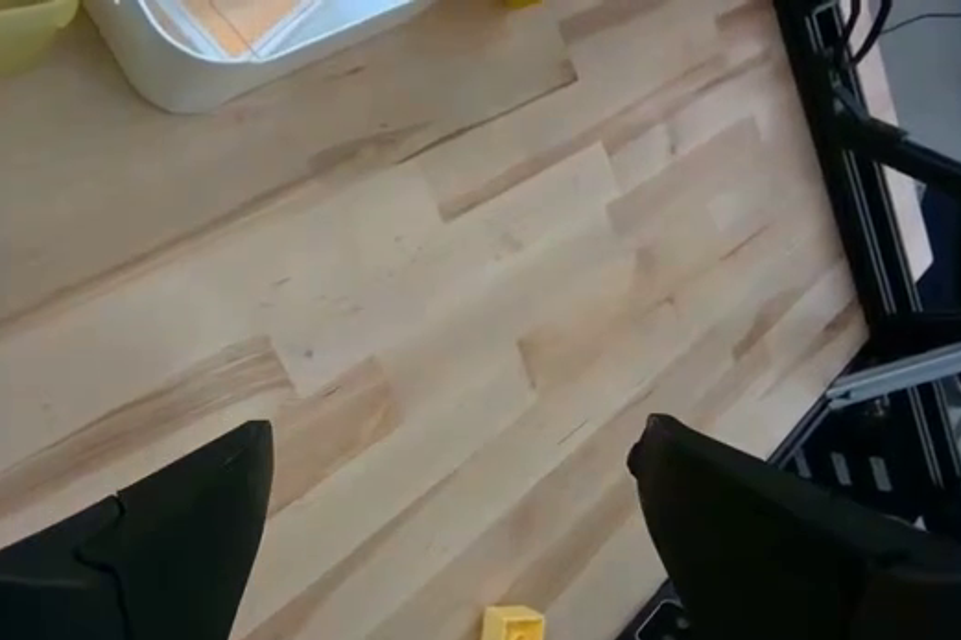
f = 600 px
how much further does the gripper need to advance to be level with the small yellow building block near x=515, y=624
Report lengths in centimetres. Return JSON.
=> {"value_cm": 17.7}
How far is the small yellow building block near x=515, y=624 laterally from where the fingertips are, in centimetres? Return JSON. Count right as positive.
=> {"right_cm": 5.8}
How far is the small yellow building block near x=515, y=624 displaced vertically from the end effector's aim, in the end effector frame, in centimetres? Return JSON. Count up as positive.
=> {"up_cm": -22.5}
